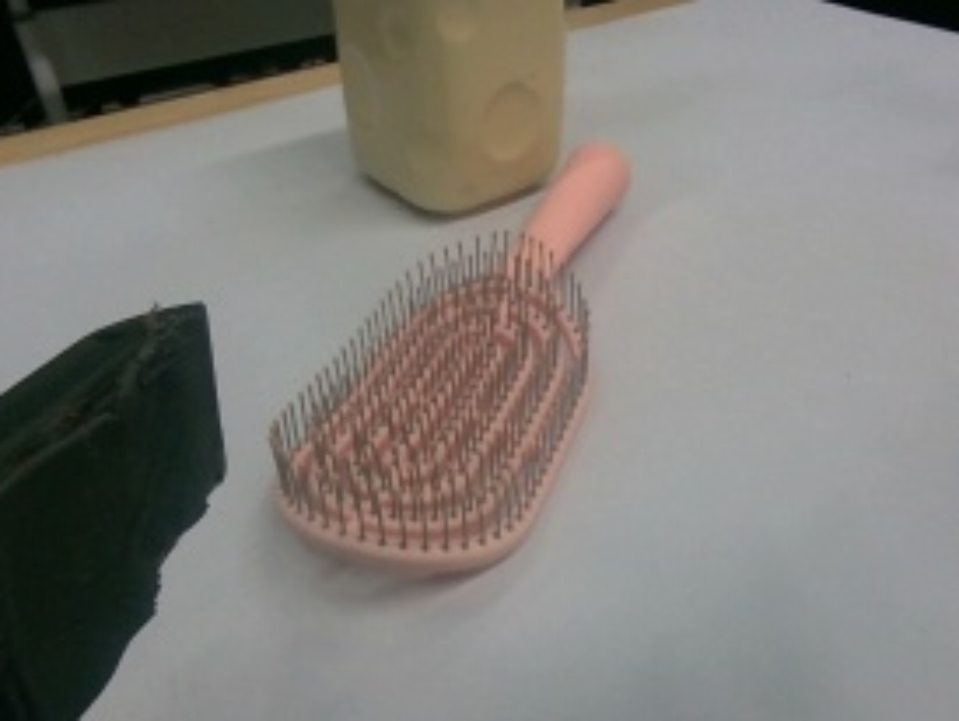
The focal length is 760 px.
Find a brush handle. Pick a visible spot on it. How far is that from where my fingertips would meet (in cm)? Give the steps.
Where the fingertips would meet: at (586, 359), depth ≈ 11.4 cm
Brush handle: at (589, 183), depth ≈ 31.6 cm
Ahead = object depth − fingertip depth = 31.6 − 11.4 = 20.2 cm
Right of the fingertips ≈ 1.9 cm
Down from the fingertips ≈ -5.9 cm
Distance = √(ahead² + right² + down²) = √(20.2² + 1.9² + (-5.9)²) = 21.1 cm
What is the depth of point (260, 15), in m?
1.73
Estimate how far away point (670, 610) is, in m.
0.19
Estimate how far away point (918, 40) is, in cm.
57.5
